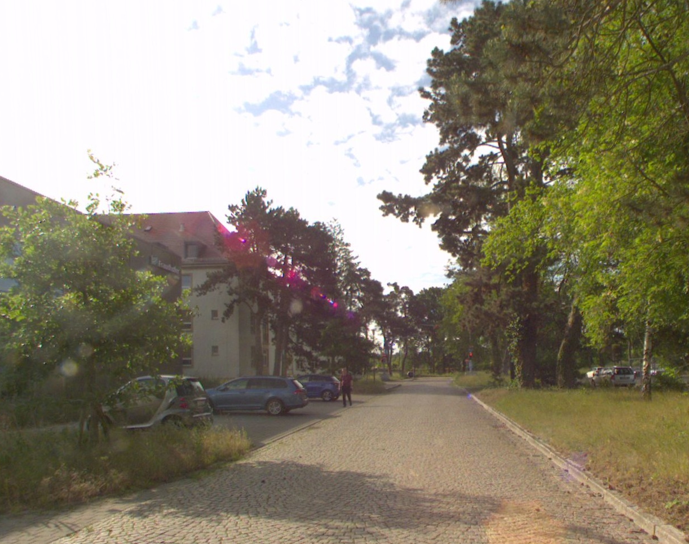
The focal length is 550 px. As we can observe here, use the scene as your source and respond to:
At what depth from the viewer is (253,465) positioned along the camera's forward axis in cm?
928

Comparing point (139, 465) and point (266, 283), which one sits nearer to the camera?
point (139, 465)

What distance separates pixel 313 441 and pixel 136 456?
4.63m

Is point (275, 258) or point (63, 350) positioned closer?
point (63, 350)

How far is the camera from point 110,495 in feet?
23.6

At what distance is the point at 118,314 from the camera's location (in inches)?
440

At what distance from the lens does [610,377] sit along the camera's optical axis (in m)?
30.9

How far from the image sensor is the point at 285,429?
15.7 metres

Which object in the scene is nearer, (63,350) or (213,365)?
(63,350)

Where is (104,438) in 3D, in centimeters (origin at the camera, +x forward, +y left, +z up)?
(1060, 444, -313)

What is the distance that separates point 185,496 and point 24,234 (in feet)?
21.3

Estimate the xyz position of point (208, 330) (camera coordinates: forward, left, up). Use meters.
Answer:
(54.90, 12.73, -5.75)

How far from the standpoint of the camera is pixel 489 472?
769 centimetres

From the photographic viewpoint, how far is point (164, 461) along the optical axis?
8.59m

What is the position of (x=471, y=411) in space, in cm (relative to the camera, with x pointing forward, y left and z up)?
(1973, -485, -518)

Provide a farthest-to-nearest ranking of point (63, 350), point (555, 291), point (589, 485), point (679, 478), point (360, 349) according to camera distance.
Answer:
point (360, 349)
point (555, 291)
point (63, 350)
point (589, 485)
point (679, 478)

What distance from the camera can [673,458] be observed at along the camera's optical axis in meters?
6.13

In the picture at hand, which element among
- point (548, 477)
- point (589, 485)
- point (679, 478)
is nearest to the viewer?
point (679, 478)

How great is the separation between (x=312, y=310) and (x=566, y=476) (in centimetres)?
4777

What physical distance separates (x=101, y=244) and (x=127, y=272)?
0.64m

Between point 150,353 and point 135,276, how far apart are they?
60.2 inches

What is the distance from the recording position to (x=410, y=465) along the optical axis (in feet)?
27.5

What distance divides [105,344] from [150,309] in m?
1.40
